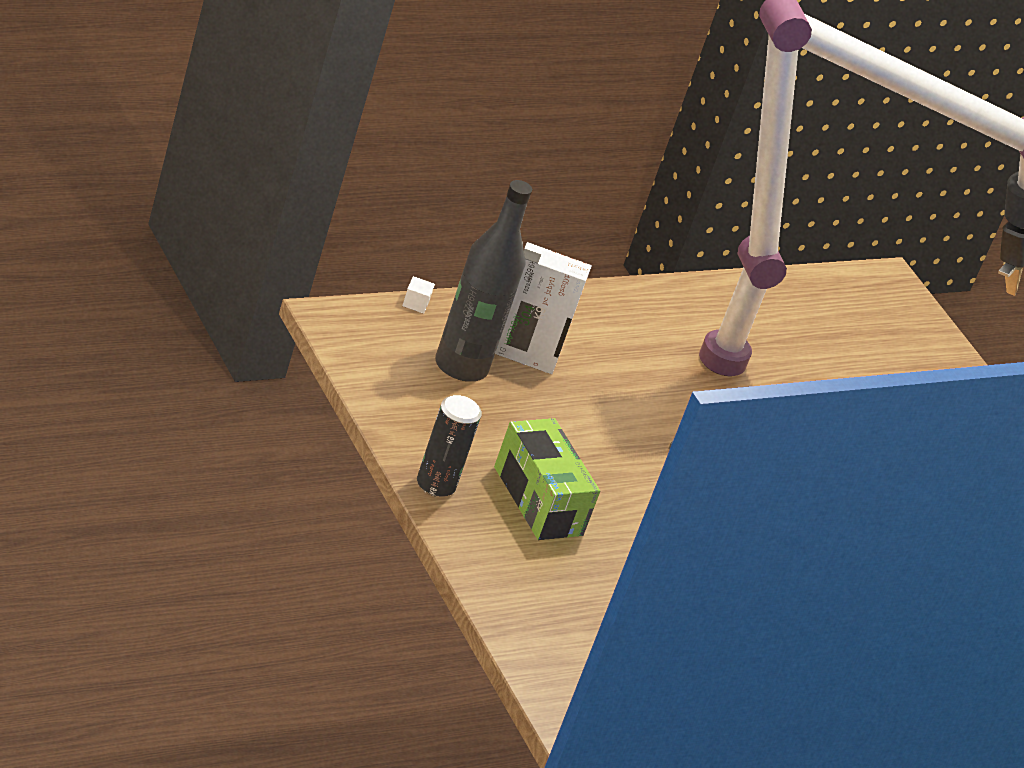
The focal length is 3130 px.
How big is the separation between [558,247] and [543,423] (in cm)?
212.0

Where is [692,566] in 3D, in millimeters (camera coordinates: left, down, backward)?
(-203, 205, -3523)

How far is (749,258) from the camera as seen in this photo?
4294 millimetres

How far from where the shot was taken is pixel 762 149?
13.679ft

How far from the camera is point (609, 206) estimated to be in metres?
6.326

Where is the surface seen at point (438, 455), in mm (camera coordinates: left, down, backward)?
(93, 91, -3979)

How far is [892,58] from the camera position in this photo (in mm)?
4132

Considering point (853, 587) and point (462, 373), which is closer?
point (853, 587)

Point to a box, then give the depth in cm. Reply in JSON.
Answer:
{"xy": [546, 479], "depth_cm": 398.1}

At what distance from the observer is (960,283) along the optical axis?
6.407 meters

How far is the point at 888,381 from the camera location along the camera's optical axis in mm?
3463

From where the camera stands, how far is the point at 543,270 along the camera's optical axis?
4.198 meters

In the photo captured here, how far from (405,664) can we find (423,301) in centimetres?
99.2

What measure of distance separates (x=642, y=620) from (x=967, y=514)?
16.77 inches

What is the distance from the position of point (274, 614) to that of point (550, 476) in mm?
1245

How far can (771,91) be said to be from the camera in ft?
13.454

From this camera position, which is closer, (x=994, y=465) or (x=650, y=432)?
(x=994, y=465)

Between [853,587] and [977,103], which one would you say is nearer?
[853,587]
